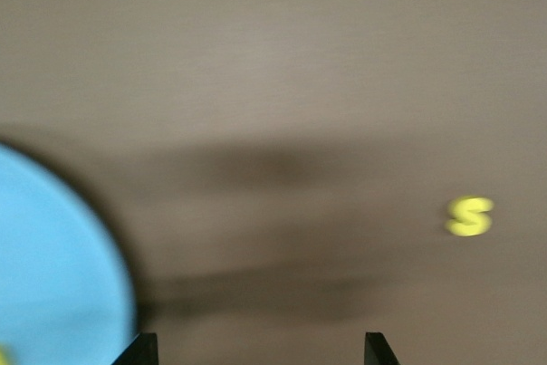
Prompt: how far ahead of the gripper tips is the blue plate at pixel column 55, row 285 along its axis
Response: Approximately 2.0 in

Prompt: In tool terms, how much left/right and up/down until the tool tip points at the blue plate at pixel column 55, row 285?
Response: 5.1 in left / 0.4 in up

